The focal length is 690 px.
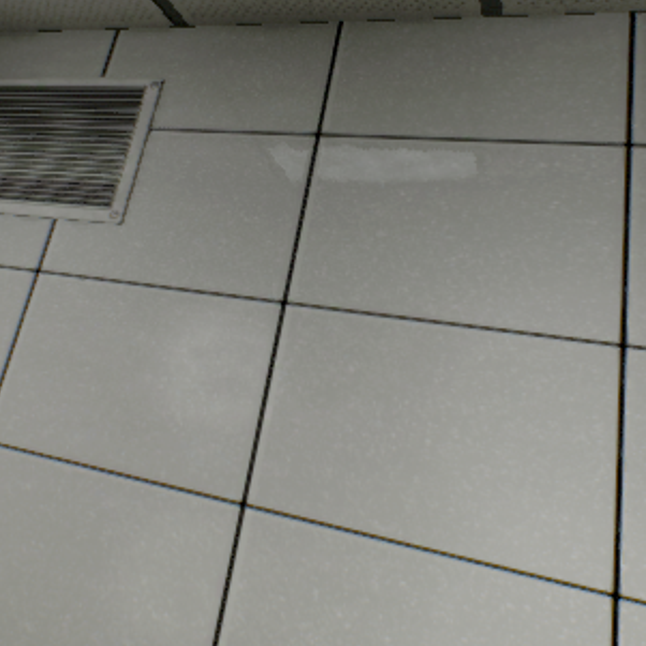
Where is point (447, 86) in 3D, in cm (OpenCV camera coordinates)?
(35, -65, 180)

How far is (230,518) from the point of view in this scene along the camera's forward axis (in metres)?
1.76

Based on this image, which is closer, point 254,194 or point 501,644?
point 501,644

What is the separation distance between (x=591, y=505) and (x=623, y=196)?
690 millimetres

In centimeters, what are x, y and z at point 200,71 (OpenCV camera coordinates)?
(-39, -80, 207)

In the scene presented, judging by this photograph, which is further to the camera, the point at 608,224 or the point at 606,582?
the point at 608,224

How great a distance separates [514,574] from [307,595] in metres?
0.45

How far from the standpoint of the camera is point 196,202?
6.47ft

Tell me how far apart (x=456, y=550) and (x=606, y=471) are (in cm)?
36

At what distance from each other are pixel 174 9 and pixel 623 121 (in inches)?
54.1

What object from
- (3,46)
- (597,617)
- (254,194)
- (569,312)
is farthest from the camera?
(3,46)

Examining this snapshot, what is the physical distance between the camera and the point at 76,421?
194cm

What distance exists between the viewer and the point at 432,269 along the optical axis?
172 centimetres

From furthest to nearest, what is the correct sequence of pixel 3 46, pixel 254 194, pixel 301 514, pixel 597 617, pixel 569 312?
pixel 3 46, pixel 254 194, pixel 301 514, pixel 569 312, pixel 597 617

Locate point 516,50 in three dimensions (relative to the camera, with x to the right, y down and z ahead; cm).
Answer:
(53, -74, 176)

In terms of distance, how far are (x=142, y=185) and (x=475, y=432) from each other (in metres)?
1.18

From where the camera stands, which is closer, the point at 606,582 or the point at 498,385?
the point at 606,582

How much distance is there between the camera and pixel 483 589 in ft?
5.14

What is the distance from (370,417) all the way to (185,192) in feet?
2.76

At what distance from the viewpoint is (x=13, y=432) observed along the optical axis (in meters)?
2.00

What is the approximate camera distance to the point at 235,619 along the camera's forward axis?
1715 mm

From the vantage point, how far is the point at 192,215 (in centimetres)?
197

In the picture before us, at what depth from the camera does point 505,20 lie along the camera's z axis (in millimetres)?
1788
